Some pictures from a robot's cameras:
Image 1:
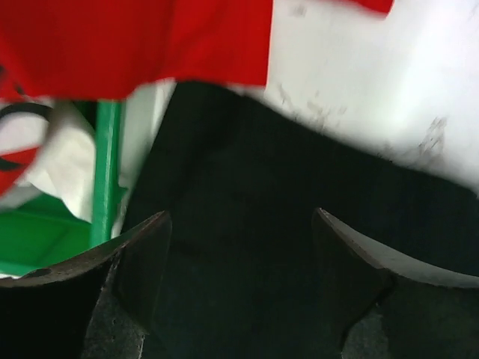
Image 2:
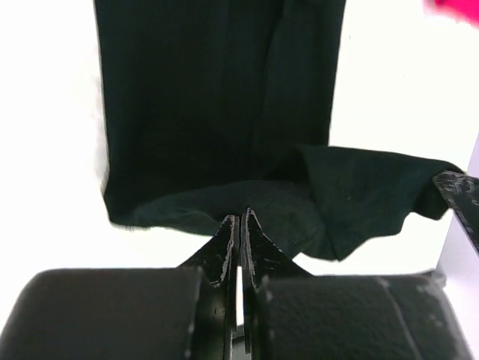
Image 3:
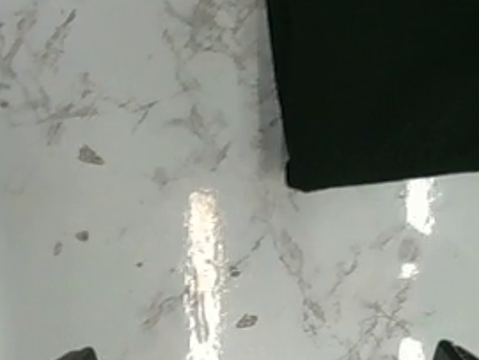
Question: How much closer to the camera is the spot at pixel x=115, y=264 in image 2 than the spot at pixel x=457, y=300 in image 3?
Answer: 77 millimetres

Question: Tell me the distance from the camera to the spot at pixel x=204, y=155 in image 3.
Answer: Roughly 313 millimetres

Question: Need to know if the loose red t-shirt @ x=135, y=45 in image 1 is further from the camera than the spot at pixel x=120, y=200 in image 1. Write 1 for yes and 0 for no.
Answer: 0

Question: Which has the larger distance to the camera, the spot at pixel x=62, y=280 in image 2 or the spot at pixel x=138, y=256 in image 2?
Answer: The spot at pixel x=138, y=256 in image 2

